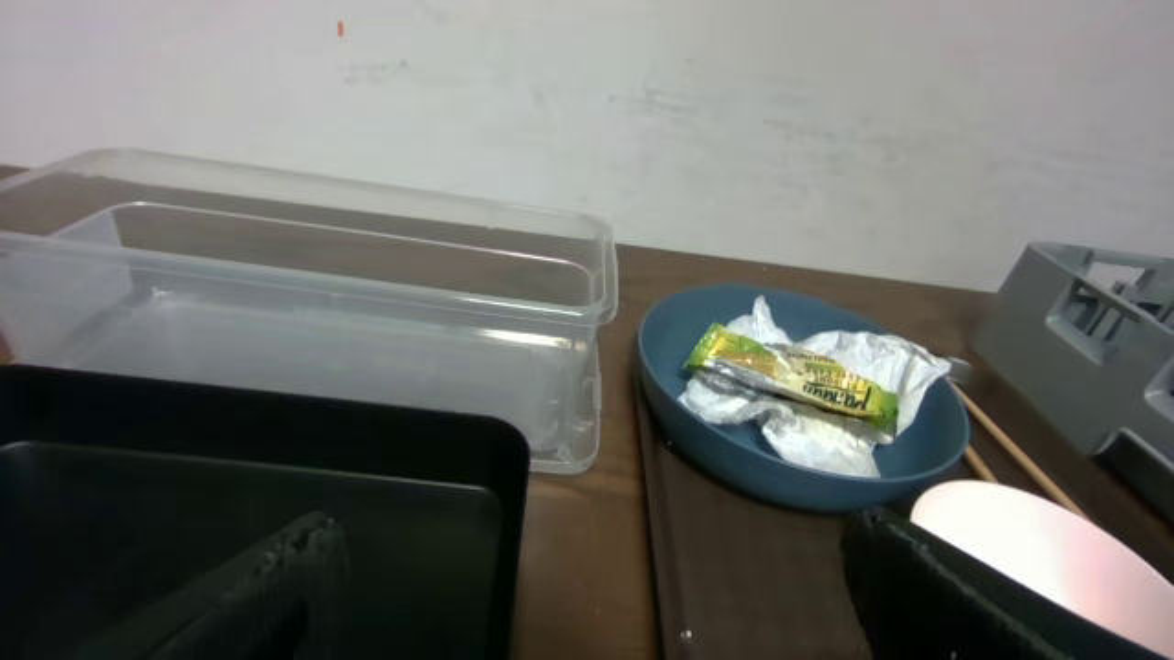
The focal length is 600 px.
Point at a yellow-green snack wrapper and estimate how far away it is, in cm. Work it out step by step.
Pixel: (793, 373)
Edge pixels: (699, 343), (895, 408)
Size in the image = sqrt((895 - 699)^2 + (408 - 343)^2) = 206 px
Physical size: about 13.0 cm
Depth = focal length * physical size / size in the image = 600 * 13.0 / 206 = 37.9 cm
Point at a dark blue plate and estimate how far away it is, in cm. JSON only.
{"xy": [730, 451], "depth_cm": 31.4}
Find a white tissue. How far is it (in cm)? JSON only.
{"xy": [820, 440], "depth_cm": 36.1}
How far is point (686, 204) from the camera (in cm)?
60.0
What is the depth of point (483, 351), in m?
0.298
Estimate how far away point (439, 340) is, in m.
0.293
